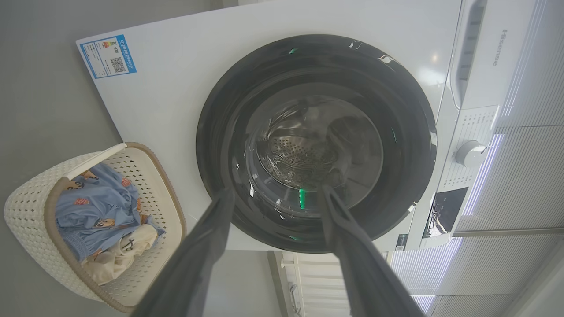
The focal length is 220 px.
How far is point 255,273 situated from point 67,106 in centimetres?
143.9

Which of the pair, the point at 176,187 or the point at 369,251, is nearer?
the point at 369,251

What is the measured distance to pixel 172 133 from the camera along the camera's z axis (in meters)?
0.474

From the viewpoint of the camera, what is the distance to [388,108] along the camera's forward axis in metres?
0.383

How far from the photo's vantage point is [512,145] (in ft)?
4.492

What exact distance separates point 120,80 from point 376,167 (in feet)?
1.837

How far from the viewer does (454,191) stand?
486 millimetres

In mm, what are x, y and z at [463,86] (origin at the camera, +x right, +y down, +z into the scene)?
(322, -150, 375)

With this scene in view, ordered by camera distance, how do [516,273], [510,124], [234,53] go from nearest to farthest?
[234,53]
[510,124]
[516,273]

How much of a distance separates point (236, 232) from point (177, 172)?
229 millimetres

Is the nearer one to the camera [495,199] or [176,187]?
[176,187]

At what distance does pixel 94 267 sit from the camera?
1.232 feet

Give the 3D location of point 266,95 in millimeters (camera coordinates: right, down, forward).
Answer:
(-30, -139, 400)

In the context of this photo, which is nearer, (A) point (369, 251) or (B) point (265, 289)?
(A) point (369, 251)

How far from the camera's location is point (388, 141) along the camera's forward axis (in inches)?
16.68

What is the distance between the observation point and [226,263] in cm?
108.2

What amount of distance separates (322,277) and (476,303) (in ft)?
5.630

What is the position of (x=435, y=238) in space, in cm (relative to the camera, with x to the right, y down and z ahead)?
(40.5, 17.9, 56.6)

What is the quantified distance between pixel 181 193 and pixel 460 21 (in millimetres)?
664

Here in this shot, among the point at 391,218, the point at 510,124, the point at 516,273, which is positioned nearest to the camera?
the point at 391,218

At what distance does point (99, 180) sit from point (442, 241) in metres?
0.825

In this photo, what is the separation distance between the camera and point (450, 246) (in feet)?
6.022

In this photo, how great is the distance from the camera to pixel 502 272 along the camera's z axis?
1.945 m
